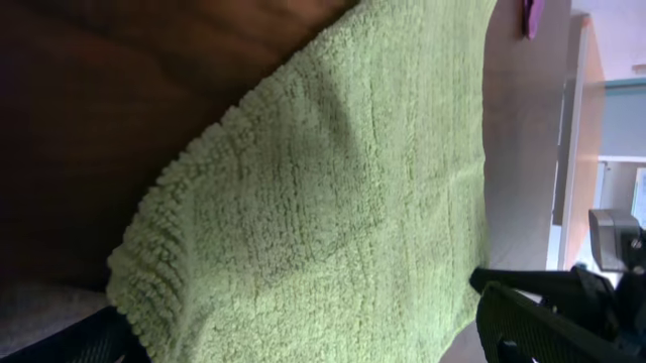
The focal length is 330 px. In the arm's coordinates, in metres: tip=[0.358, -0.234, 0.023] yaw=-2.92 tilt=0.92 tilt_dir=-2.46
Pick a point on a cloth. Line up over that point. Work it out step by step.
Cloth: pixel (301, 251)
Spot straight below the gripper: (253, 271)
Gap right in the picture ~ 0.023 m
Gap up in the picture ~ 0.003 m
Picture right, in the arm's axes = (cos(yaw), sin(yaw)) = (cos(-2.92), sin(-2.92)) = (-0.976, -0.220)
Picture up, in the arm's axes = (-sin(yaw), cos(yaw)) = (0.220, -0.976)
Move = gap right * picture right + gap up * picture up = 0.023 * (-0.976, -0.220) + 0.003 * (0.220, -0.976) = (-0.022, -0.008) m
Target = tip + move = (0.358, -0.234) + (-0.022, -0.008) = (0.336, -0.242) m
Length of the move = sqrt((-0.022)**2 + (-0.008)**2) = 0.023 m
Lined up to begin with (within 0.02 m)? 0.023 >= 0.02, so no
